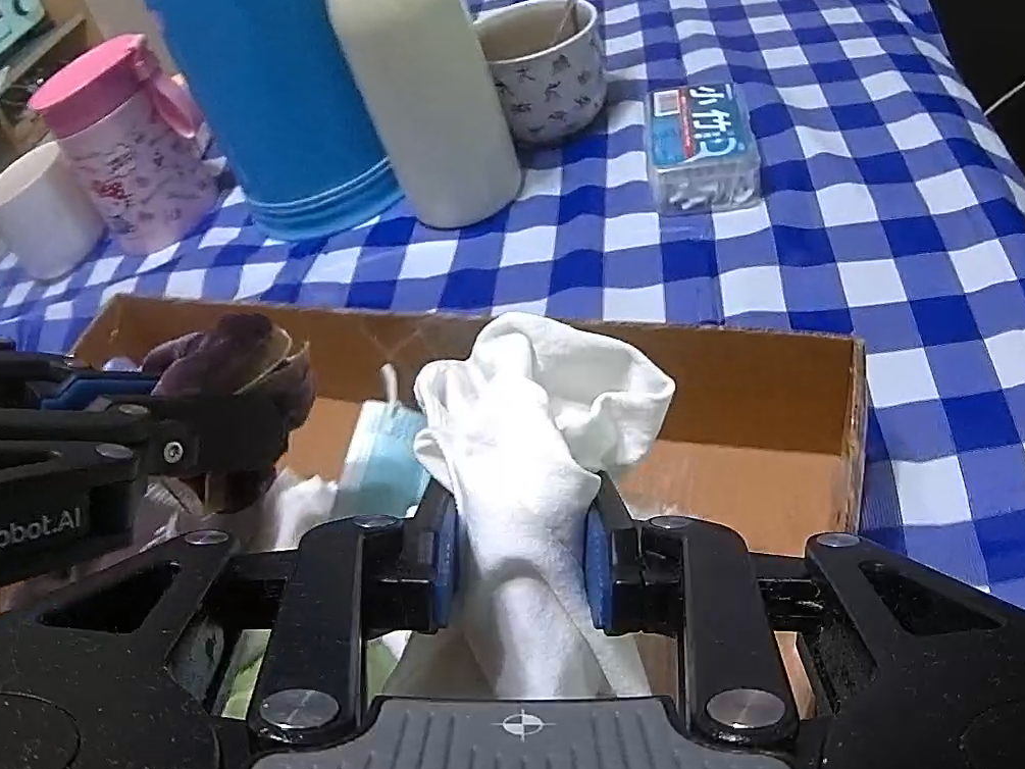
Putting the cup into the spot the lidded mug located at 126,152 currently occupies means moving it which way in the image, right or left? Left
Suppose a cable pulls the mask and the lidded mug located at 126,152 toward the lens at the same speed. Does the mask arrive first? Yes
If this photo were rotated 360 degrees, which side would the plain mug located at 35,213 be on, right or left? Left
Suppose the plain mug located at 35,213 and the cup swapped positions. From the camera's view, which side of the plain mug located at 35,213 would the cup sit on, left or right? Left
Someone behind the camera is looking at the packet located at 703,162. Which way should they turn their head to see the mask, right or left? Left
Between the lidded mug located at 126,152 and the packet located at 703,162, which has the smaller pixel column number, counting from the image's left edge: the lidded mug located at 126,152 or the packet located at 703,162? The lidded mug
